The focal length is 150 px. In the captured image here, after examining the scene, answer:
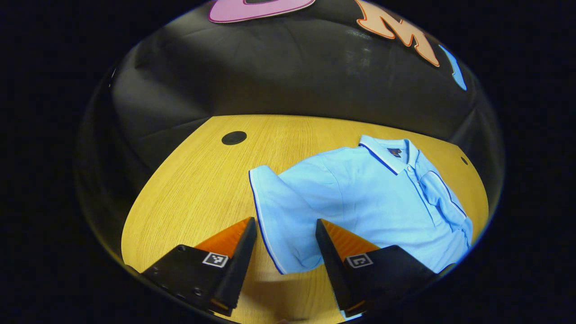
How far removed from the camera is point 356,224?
0.144 metres

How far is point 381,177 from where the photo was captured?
203 mm

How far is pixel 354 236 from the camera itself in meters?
0.097

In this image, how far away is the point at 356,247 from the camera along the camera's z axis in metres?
0.080

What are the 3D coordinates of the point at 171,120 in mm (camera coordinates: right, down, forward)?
(-351, -153, 308)

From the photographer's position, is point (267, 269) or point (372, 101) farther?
point (372, 101)

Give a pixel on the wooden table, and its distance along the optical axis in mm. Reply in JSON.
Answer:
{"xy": [193, 189], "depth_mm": 179}

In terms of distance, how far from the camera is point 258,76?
26.5 cm

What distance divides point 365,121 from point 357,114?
3.4cm

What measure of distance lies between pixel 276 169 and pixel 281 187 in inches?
1.93

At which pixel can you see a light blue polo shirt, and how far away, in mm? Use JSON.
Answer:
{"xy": [373, 198], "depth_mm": 173}

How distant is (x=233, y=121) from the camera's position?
331mm

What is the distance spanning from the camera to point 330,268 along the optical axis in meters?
0.073

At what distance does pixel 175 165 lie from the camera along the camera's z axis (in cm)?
21.8

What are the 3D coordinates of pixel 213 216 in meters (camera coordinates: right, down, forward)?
(-0.091, 0.072, 0.149)

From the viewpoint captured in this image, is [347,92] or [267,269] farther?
[347,92]

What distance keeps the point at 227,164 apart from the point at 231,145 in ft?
0.194

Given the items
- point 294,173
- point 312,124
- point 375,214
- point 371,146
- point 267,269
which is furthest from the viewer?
point 312,124

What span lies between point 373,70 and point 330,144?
0.809 ft
